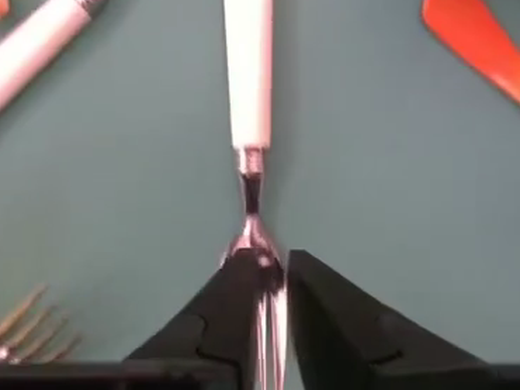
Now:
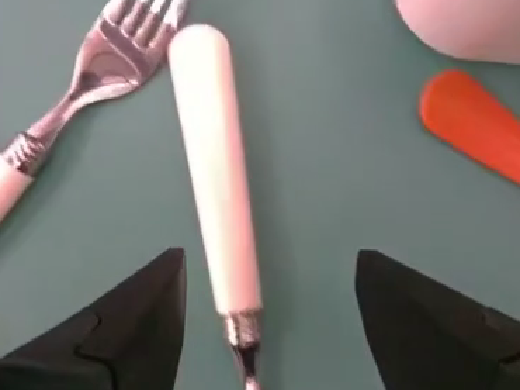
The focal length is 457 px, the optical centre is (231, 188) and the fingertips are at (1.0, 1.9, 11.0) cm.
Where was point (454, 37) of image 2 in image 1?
out of view
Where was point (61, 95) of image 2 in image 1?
out of view
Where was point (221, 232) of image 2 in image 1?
[245, 70]
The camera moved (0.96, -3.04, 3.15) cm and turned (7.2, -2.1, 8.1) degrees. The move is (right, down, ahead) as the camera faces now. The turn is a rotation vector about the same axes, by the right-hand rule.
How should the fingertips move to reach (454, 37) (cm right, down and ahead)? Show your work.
Match in image 1: out of view, so can't triangulate
Estimated depth ≈ 12.3 cm
Right of the camera = (x − centre x) × depth ÷ focal length = (454 − 231) × 12.3 ÷ 457 = 6.0 cm
Down from the camera = (y − centre y) × depth ÷ focal length = (37 − 188) × 12.3 ÷ 457 = -4.1 cm
Offset = (right, down, depth) − fingertips = (6.0, -4.1, 12.3) − (1.0, 1.9, 11.0) = (5.0, -6.0, 1.3) cm
Between the fingers? no
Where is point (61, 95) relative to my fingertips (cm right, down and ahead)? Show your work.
Match in image 1: out of view, so can't triangulate
Estimated depth ≈ 14.2 cm
Right of the camera = (x − centre x) × depth ÷ focal length = (61 − 231) × 14.2 ÷ 457 = -5.3 cm
Down from the camera = (y − centre y) × depth ÷ focal length = (95 − 188) × 14.2 ÷ 457 = -2.9 cm
Offset = (right, down, depth) − fingertips = (-5.3, -2.9, 14.2) − (1.0, 1.9, 11.0) = (-6.3, -4.8, 3.2) cm
Between the fingers? no
